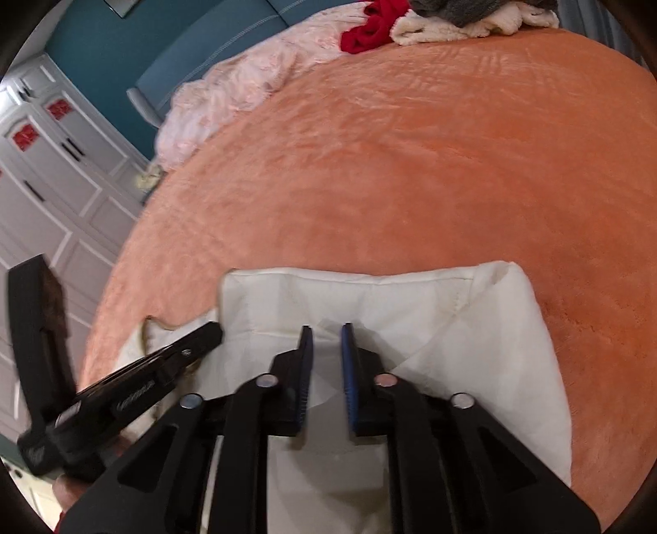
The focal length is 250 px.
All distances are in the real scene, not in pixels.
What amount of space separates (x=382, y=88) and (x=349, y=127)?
117 millimetres

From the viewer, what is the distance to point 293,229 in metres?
0.21

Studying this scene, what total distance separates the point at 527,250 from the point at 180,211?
0.56 m

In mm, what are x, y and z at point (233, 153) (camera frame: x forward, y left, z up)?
(470, 199, 239)

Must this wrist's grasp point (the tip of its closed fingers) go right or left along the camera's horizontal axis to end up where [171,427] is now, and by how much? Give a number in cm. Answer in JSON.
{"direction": "left", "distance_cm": 4.4}

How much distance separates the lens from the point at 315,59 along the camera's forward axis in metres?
0.63

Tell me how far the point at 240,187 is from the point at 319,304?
27.4 centimetres

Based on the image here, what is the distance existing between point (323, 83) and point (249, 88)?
0.39 metres

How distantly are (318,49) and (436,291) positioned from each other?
0.91 meters

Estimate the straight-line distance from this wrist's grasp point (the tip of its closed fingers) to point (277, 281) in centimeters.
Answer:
4.3

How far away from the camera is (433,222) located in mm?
147

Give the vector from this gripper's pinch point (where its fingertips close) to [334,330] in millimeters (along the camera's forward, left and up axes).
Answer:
(-14, -2, 7)

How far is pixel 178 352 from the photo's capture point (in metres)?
0.14

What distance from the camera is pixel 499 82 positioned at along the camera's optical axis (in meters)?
0.19

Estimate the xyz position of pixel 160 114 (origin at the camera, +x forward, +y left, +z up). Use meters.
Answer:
(1.025, 0.971, 0.884)

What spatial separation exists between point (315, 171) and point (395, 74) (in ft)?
0.88

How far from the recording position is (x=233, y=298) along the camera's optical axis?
154 millimetres

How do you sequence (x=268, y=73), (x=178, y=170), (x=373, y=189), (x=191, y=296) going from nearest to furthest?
(x=373, y=189) < (x=191, y=296) < (x=268, y=73) < (x=178, y=170)

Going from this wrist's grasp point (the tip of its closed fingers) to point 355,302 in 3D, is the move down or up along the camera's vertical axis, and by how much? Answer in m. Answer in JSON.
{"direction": "up", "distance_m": 0.020}

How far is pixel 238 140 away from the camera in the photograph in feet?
1.69

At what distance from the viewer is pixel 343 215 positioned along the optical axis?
191 millimetres

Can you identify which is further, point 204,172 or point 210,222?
point 204,172

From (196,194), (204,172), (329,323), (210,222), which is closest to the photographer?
(329,323)

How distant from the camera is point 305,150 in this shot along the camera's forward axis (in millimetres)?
290

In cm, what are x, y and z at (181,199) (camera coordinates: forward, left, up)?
(51.6, 35.1, 16.2)

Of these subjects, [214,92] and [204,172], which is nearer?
[204,172]
